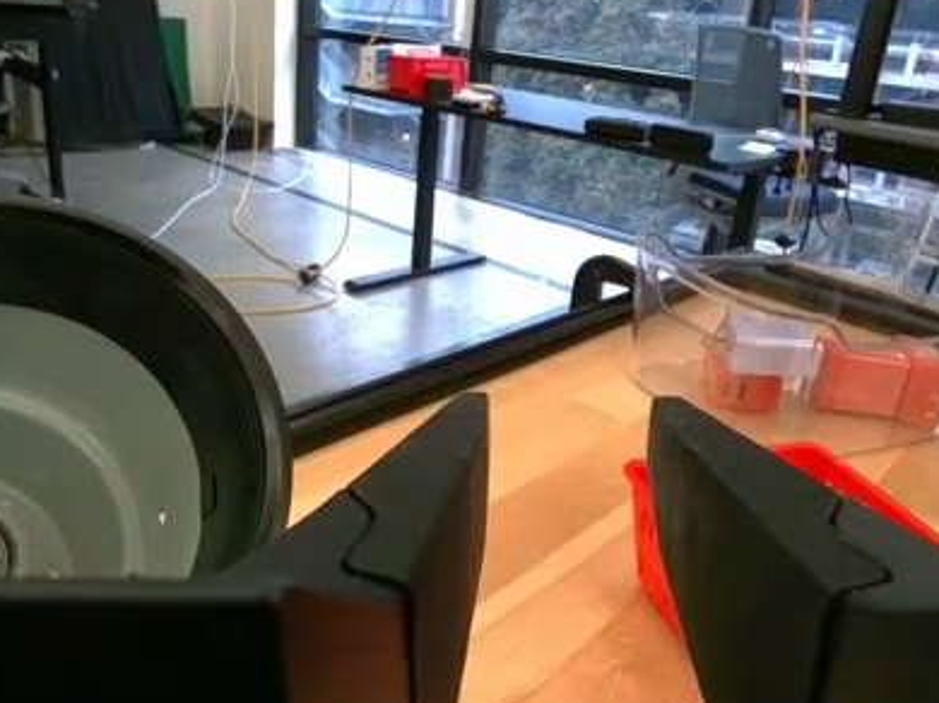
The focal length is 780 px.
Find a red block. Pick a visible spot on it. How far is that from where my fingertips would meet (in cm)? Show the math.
Where the fingertips would meet: pixel (565, 428), depth ≈ 11.0 cm
Red block: pixel (858, 384), depth ≈ 53.4 cm
Ahead = object depth - fingertip depth = 53.4 - 11.0 = 42.4 cm
Right of the fingertips ≈ 24.0 cm
Down from the fingertips ≈ 4.4 cm
Distance = √(ahead² + right² + down²) = √(42.4² + 24.0² + 4.4²) = 48.9 cm
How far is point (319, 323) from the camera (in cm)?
282.1
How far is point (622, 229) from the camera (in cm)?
415.7
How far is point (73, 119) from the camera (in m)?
4.833
